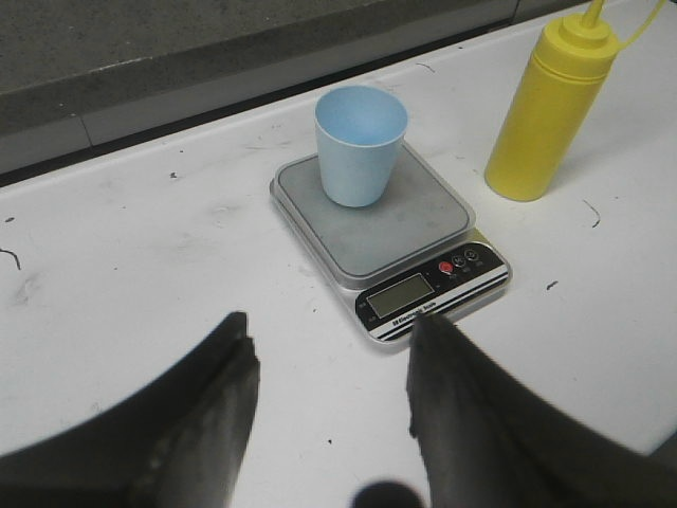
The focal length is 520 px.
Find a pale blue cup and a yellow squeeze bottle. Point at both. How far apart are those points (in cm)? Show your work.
Pale blue cup: pixel (361, 121), depth ≈ 44.1 cm
Yellow squeeze bottle: pixel (577, 48), depth ≈ 40.8 cm
Offset in the image plane ≈ 17.4 cm
Depth offset = 44.1 - 40.8 = 3.3 cm
Straight-line distance = √(offset in the image plane² + depth offset²) = √(17.4² + 3.3²) = 17.7 cm
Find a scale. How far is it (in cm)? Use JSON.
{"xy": [403, 256], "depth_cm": 42.7}
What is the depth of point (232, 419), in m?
0.098
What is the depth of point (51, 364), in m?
0.388
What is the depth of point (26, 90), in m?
0.444
